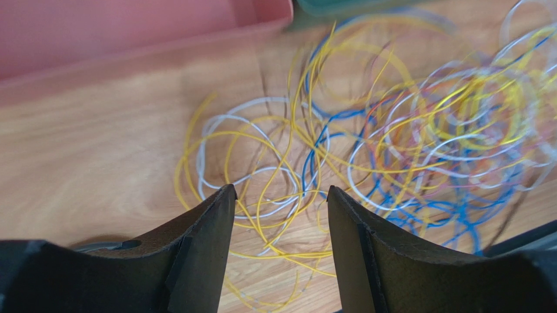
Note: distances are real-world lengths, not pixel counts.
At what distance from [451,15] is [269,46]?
0.18m

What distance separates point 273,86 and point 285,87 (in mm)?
10

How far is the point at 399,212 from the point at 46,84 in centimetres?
30.6

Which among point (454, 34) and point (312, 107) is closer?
point (312, 107)

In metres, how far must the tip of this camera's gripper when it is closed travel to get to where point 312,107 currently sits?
0.11

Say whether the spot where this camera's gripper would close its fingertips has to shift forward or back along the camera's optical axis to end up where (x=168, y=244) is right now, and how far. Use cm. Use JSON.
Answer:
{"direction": "back", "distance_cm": 7.5}

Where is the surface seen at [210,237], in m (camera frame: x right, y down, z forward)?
(-0.026, 0.028, 0.100)

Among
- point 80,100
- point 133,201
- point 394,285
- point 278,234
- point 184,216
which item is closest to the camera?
point 394,285

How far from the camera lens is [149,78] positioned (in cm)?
19.7

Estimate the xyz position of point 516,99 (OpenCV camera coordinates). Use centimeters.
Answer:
(24.7, -6.3, 29.5)

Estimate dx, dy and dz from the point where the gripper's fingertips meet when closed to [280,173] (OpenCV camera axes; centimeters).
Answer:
(-0.1, -0.7, 8.9)

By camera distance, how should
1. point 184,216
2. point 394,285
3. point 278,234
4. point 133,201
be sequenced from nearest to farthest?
point 394,285 < point 184,216 < point 133,201 < point 278,234

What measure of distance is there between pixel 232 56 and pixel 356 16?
0.348ft

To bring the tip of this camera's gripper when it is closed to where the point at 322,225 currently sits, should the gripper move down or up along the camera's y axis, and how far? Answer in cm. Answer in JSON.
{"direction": "down", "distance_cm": 4.2}

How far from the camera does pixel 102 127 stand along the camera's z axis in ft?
0.64

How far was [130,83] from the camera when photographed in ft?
0.64

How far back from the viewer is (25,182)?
18.9 centimetres

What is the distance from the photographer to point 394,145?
26.2cm

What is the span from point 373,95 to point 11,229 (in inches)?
11.44

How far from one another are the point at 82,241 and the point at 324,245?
19.8 cm

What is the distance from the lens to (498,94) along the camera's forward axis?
0.28m

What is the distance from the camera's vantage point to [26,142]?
0.605ft

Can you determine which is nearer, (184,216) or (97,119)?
(184,216)

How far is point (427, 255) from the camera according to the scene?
0.07 meters

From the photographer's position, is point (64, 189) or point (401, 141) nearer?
point (64, 189)

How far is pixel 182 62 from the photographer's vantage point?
201 millimetres

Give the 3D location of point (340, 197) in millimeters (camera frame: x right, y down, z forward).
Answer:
(26, 17, 126)
